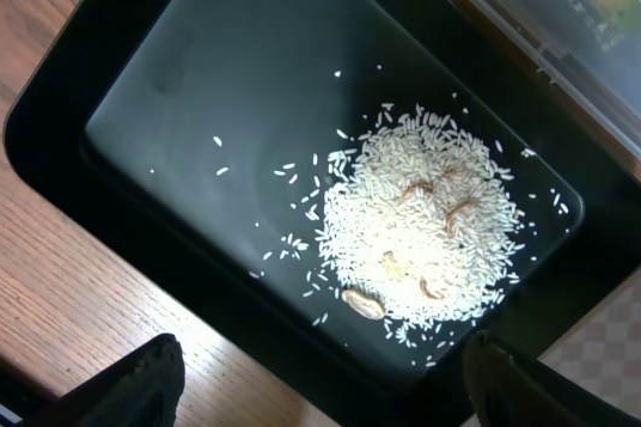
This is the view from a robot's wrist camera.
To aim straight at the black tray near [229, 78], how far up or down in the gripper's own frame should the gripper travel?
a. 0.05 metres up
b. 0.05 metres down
a

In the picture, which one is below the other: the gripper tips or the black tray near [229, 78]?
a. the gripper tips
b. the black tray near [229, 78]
a

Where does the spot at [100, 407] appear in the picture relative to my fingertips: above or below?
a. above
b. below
b

